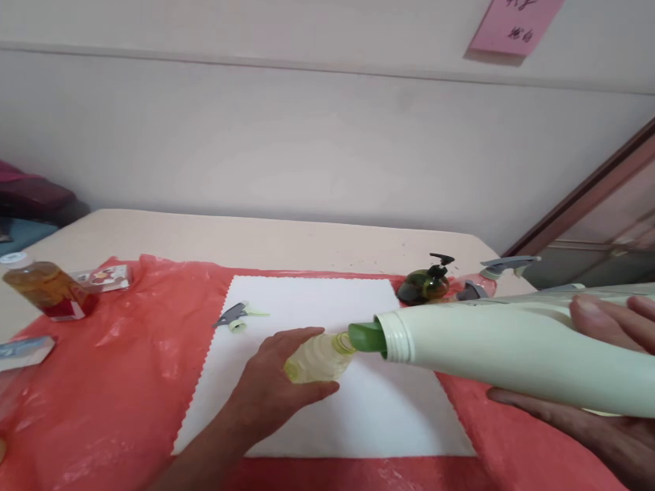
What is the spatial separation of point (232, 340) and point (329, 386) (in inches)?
9.27

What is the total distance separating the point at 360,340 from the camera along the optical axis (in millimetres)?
248

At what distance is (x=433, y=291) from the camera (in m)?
0.542

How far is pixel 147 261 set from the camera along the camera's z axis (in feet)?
1.659

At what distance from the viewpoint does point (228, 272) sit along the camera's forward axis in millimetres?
549

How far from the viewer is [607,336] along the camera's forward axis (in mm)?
157

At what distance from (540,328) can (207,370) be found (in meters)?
0.411

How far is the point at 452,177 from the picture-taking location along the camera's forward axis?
0.842m

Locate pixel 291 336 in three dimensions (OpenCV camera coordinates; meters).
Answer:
(-0.040, 0.131, 0.258)

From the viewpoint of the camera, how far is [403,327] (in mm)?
216

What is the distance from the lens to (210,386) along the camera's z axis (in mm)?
331

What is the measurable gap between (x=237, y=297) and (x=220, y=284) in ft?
0.213

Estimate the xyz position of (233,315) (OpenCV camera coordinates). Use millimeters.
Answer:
(-177, 176, 437)

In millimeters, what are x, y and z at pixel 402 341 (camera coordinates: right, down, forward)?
(61, 106, 210)

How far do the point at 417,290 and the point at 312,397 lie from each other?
0.392 m

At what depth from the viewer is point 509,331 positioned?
175 millimetres

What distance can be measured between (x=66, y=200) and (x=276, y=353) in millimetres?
882
